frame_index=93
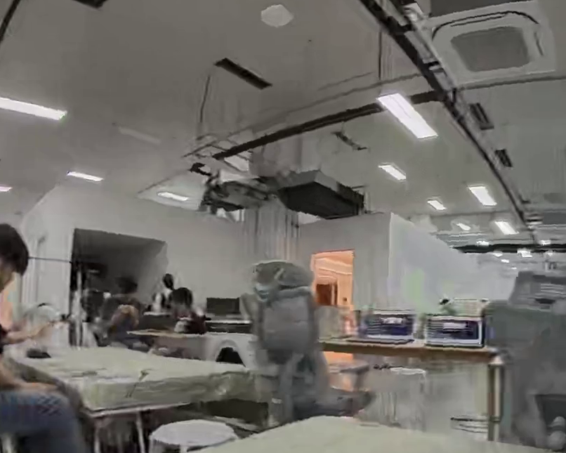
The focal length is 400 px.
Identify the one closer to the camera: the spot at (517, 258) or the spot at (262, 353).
the spot at (262, 353)
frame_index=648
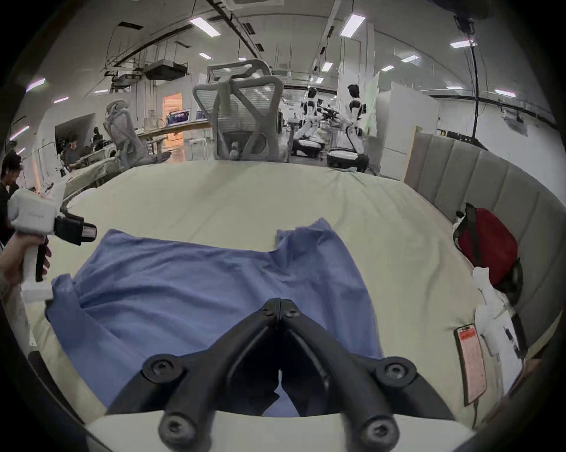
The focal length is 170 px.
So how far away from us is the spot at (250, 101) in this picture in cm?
68 cm
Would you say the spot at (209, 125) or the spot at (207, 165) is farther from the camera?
the spot at (209, 125)
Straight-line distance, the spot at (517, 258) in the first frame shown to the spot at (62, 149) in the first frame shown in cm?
942 cm
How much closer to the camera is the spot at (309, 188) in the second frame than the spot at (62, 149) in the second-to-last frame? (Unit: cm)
660 cm
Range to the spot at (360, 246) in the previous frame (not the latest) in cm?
780 cm
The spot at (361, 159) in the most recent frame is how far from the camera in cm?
240 cm
